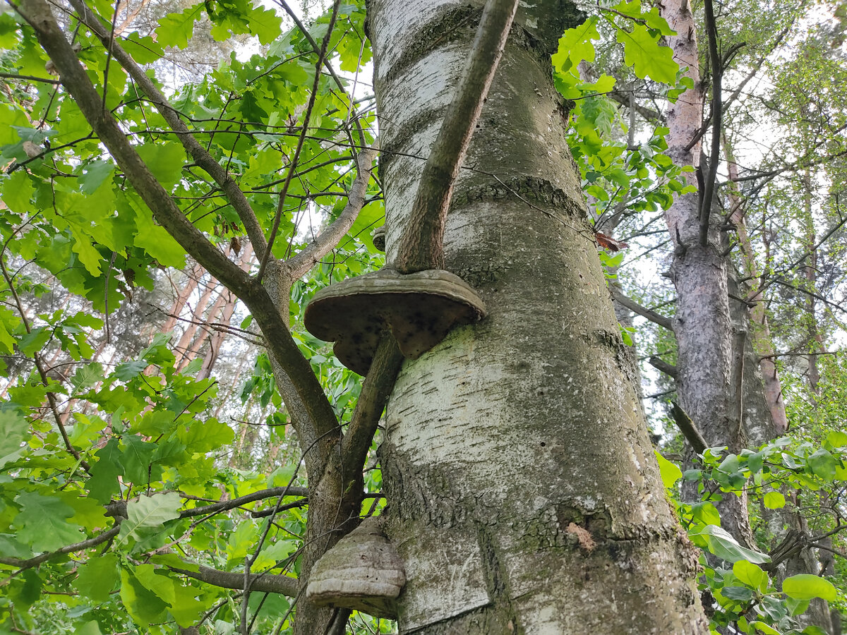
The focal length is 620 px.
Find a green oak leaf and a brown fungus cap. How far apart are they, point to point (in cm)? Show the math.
Green oak leaf: at (45, 522), depth ≈ 66.8 cm
Brown fungus cap: at (392, 312), depth ≈ 75.9 cm
Gap across the image ≈ 43.2 cm
Depth gap = 75.9 - 66.8 = 9.1 cm
Total distance = √(gap across the image² + depth gap²) = √(43.2² + 9.1²) = 44.1 cm
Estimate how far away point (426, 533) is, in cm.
66.8
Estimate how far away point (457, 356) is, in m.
0.75
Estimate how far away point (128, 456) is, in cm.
90.6
